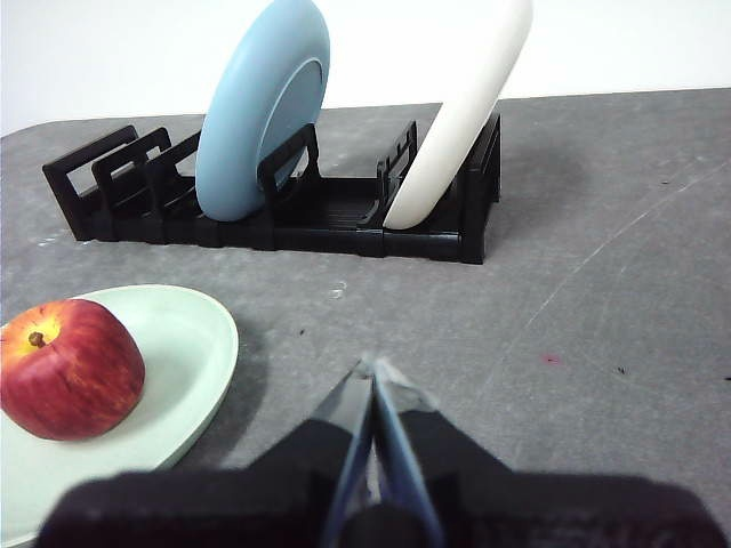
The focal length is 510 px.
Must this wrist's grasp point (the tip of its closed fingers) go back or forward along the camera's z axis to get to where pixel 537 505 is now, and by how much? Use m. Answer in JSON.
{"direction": "back", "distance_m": 0.080}

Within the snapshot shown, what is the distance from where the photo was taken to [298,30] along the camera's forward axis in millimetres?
376

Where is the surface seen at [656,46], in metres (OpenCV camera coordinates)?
(0.353, -0.284, 0.648)

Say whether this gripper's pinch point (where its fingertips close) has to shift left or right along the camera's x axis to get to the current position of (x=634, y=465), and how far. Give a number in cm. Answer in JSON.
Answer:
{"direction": "right", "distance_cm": 11.9}

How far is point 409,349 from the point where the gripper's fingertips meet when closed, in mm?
190

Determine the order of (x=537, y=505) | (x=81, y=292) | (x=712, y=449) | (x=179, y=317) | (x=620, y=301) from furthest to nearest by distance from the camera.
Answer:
1. (x=81, y=292)
2. (x=179, y=317)
3. (x=620, y=301)
4. (x=712, y=449)
5. (x=537, y=505)

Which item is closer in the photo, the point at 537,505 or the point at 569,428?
the point at 537,505

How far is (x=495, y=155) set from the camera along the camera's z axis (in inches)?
16.99

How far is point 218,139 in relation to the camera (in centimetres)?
35.9

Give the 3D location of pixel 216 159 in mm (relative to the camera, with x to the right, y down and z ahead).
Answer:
(-113, -81, 369)

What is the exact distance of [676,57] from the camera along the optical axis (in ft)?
2.131

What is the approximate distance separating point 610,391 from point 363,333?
14.9 centimetres

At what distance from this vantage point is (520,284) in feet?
1.190

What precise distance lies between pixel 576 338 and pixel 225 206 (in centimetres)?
28.2

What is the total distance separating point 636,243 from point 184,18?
0.731 meters

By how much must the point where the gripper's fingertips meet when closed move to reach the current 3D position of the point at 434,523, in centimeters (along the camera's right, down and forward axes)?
(0.8, 0.8, -6.4)

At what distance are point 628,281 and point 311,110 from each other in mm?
309

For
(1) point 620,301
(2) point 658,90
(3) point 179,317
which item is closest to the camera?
(1) point 620,301

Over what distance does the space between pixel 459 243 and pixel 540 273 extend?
6.2 cm

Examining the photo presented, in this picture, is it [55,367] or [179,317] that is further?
[179,317]

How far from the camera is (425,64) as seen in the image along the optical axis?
737 mm

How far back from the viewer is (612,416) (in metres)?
0.261

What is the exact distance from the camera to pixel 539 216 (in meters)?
0.439

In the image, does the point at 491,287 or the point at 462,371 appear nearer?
the point at 462,371

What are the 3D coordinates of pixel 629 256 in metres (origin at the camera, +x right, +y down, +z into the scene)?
(0.184, -0.012, 0.374)

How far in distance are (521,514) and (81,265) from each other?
50.7 centimetres

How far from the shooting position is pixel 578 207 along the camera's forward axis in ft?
1.457
